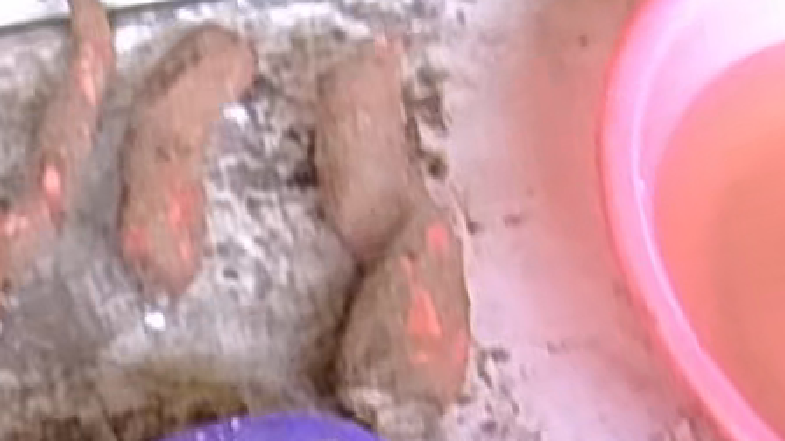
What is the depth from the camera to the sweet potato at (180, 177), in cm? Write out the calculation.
Edges: (218, 26), (143, 289)
Actual span parallel to the image plane ~ 15.4 cm
Apparent span = sqrt((218 - 143)**2 + (289 - 26)**2) = 273 px
Focal length ~ 1280 px
Depth = focal length * actual span / apparent span = 1280 * 15.4 / 273 = 72.2 cm
